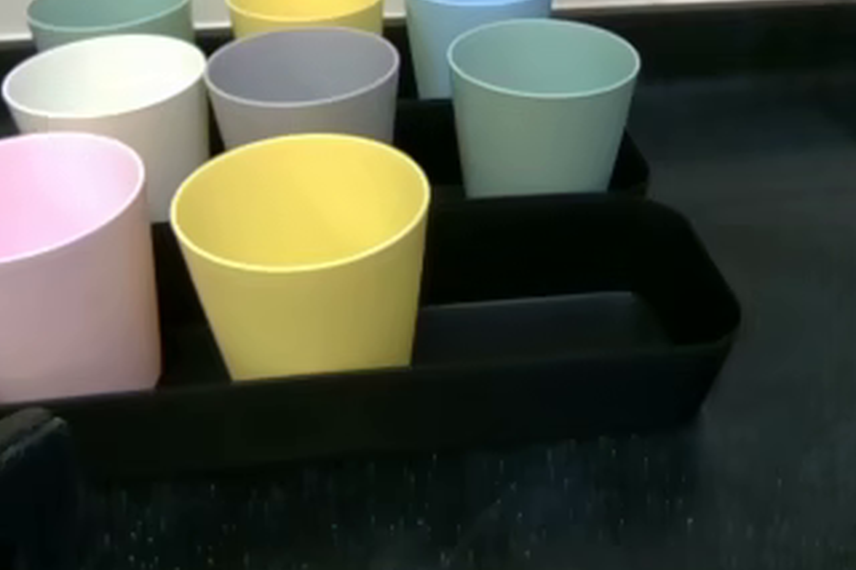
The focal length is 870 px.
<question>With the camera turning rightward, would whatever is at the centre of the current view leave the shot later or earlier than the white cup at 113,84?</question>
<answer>later</answer>
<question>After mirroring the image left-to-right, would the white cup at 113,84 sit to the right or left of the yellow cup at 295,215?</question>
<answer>right</answer>
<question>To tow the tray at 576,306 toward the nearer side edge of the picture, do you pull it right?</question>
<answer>yes</answer>
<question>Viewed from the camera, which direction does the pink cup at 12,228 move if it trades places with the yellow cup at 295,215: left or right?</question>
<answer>right</answer>
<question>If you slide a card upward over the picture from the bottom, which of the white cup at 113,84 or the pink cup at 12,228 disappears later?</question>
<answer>the white cup</answer>
